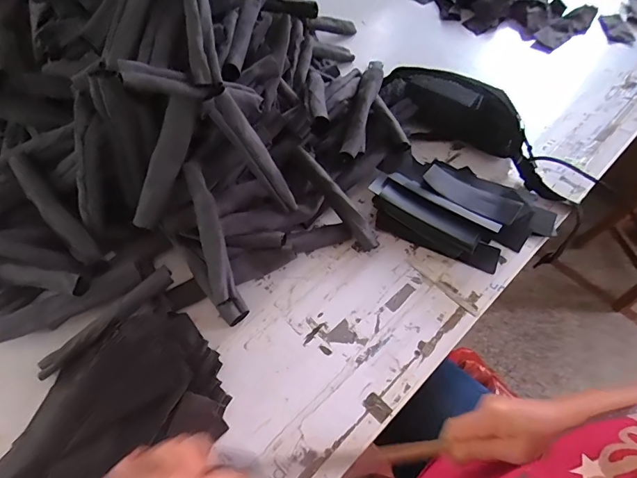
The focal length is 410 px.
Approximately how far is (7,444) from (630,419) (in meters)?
0.600

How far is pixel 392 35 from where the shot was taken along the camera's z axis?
1.195 metres

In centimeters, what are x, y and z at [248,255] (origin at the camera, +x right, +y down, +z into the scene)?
(-9.8, 2.3, 57.5)

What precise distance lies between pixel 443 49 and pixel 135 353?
3.314 ft

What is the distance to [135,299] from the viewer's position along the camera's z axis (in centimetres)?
52.8

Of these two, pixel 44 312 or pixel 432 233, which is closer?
pixel 44 312

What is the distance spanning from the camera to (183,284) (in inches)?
22.08

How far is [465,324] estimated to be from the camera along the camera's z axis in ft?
1.834

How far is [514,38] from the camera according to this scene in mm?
938

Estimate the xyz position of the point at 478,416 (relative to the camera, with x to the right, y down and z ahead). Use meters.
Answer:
(0.153, 0.171, 0.395)

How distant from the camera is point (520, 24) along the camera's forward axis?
0.973m

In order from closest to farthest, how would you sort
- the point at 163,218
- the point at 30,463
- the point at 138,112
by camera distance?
the point at 30,463
the point at 138,112
the point at 163,218

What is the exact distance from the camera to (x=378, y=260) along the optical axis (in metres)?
0.617

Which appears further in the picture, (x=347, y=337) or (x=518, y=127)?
(x=518, y=127)

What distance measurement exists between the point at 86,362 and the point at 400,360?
0.381m

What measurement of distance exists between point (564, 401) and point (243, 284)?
15.84 inches

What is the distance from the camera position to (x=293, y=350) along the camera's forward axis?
532 mm

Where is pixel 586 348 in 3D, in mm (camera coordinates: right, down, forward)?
(829, 339, 1271)

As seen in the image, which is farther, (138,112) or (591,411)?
(138,112)

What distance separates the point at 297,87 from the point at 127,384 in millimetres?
520

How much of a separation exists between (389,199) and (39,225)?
0.483 m

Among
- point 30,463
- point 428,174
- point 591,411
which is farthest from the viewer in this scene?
point 428,174

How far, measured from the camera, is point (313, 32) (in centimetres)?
87.6
